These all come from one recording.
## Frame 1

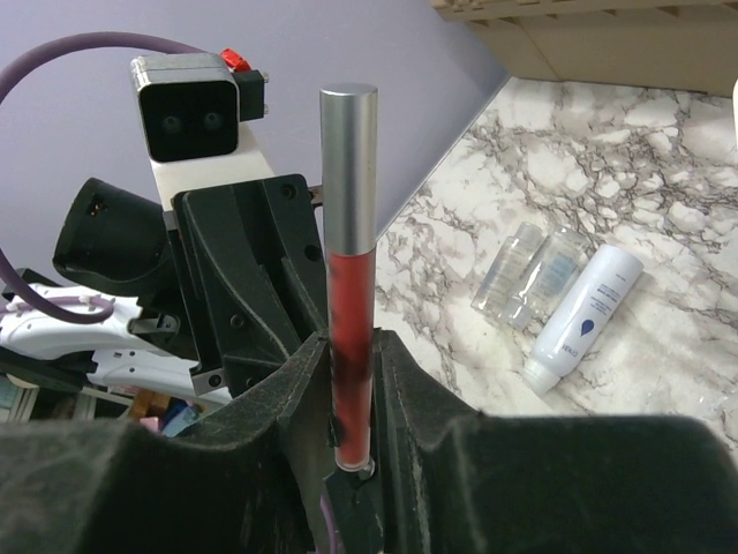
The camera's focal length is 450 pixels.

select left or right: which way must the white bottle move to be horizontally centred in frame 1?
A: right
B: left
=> B
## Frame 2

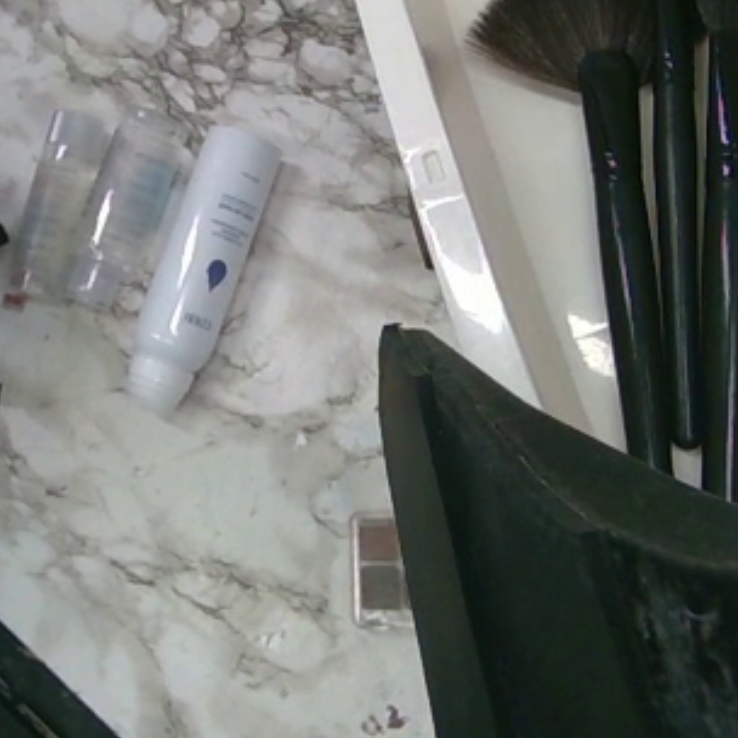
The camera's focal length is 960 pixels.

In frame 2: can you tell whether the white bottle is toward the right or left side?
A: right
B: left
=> B
